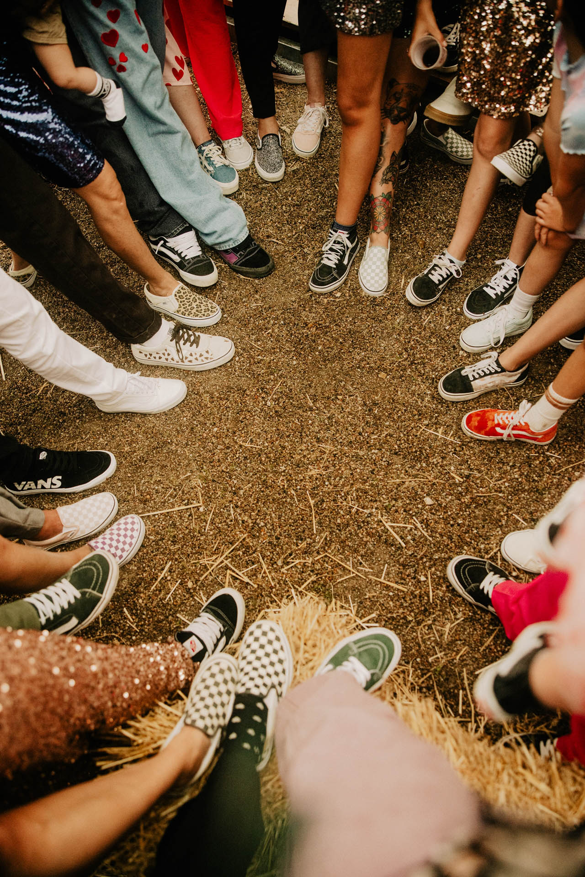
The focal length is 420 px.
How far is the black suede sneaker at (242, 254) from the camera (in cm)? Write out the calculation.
Edges: (217, 251), (274, 268)
Actual span across the view ≈ 34.2 cm
Span in pixels = √((274 - 217)² + (268 - 251)²) = 59 px
Distance from the camera = focal length · actual span / span in pixels = 420 · 34.2 / 59 = 243.5 cm
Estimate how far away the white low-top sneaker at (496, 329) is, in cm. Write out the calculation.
Edges: (460, 346), (532, 309)
Actual span across the view ≈ 39.7 cm
Span in pixels = √((532 - 460)² + (346 - 309)²) = 81 px
Distance from the camera = focal length · actual span / span in pixels = 420 · 39.7 / 81 = 205.9 cm
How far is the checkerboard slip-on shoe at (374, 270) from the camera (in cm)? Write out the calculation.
Edges: (369, 237), (364, 292)
Actual span across the view ≈ 30.2 cm
Span in pixels = √((369 - 364)² + (292 - 237)²) = 55 px
Distance from the camera = focal length · actual span / span in pixels = 420 · 30.2 / 55 = 230.6 cm
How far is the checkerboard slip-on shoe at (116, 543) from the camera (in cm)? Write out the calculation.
Edges: (94, 550), (139, 516)
Actual span across the view ≈ 24.0 cm
Span in pixels = √((139 - 94)² + (550 - 516)²) = 56 px
Distance from the camera = focal length · actual span / span in pixels = 420 · 24.0 / 56 = 180.0 cm
